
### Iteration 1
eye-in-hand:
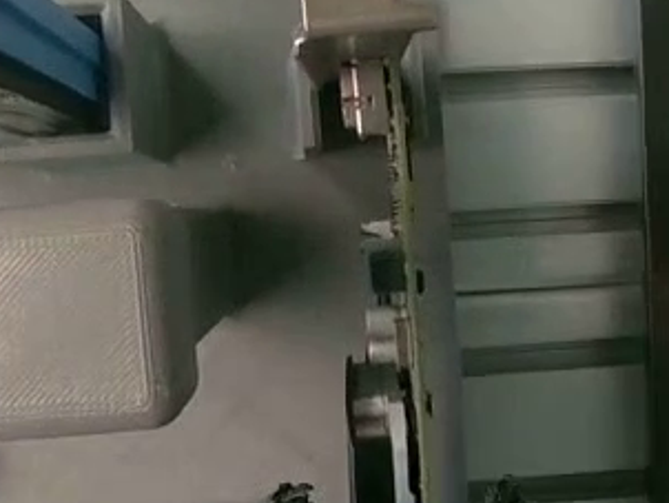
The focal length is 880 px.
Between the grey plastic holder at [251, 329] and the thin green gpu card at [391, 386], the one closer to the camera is the thin green gpu card.
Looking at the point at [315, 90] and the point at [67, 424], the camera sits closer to the point at [67, 424].

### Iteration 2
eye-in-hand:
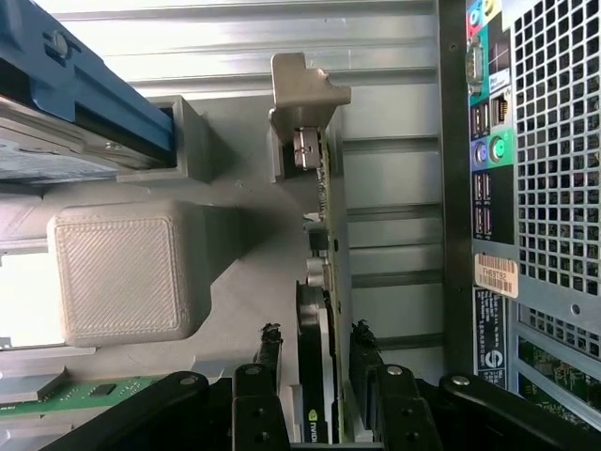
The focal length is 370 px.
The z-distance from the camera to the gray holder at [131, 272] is 71 mm.
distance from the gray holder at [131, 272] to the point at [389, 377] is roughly 73 mm
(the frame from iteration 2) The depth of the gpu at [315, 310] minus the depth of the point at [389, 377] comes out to 41 mm.
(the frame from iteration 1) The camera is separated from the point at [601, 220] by 250 mm.

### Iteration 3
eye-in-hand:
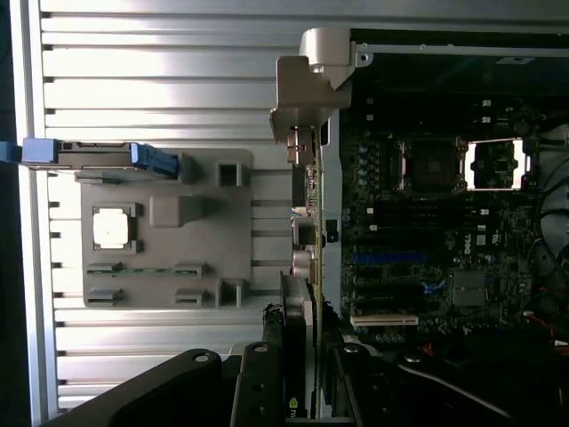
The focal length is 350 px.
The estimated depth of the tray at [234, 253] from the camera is 455 mm.
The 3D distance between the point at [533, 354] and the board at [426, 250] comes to 159 mm.
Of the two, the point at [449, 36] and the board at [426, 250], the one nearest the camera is the point at [449, 36].
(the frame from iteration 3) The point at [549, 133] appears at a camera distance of 462 mm.
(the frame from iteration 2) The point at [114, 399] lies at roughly 191 mm from the camera.

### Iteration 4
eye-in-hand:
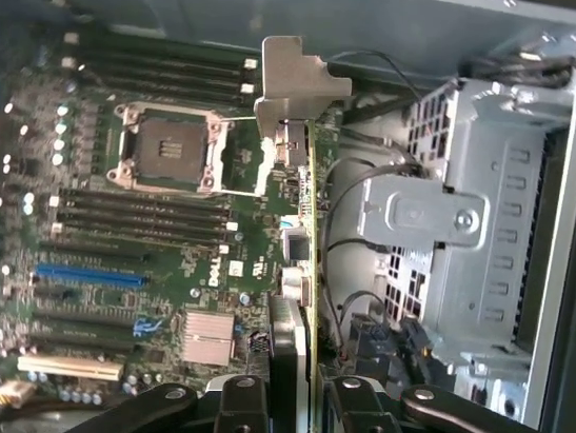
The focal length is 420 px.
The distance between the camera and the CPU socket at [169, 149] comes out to 351 mm.
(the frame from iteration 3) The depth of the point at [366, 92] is 426 mm.

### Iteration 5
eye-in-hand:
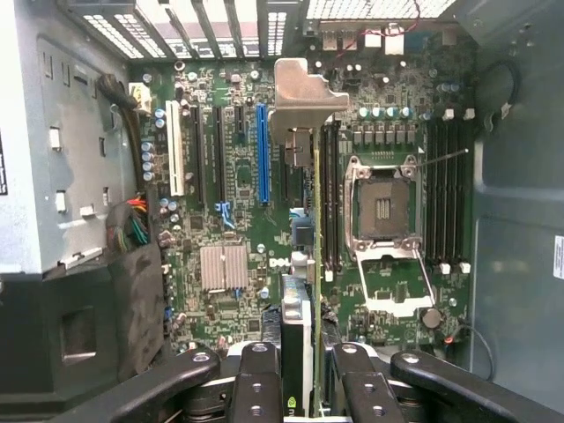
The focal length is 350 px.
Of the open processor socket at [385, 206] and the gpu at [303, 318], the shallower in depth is the gpu.
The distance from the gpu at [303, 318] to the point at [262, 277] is 219 mm.

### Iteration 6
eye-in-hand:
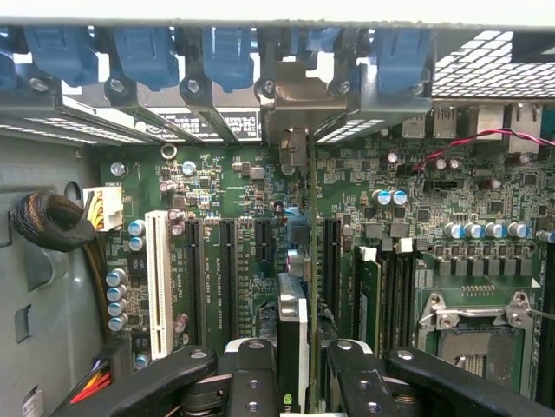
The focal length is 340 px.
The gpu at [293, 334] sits 131 mm from the camera.
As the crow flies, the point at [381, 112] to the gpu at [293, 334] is 86 mm.
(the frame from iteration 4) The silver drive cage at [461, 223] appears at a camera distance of 293 mm.
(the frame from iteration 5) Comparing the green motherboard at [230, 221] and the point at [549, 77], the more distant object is the green motherboard at [230, 221].
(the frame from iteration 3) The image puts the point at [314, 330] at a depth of 133 mm.
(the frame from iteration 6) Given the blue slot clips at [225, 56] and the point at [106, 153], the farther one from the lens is the point at [106, 153].
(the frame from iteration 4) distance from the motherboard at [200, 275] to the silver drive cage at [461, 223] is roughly 213 mm
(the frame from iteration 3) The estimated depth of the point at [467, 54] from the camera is 299 mm.
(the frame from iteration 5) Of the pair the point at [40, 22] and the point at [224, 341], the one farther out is the point at [224, 341].
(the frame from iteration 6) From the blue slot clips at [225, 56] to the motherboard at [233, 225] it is 132 mm.
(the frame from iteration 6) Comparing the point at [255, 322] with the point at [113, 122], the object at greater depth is the point at [255, 322].
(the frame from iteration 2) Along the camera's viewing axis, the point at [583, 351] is 143 mm out.
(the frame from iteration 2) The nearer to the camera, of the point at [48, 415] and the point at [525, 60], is the point at [525, 60].
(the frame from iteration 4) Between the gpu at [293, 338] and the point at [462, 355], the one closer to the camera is the gpu at [293, 338].
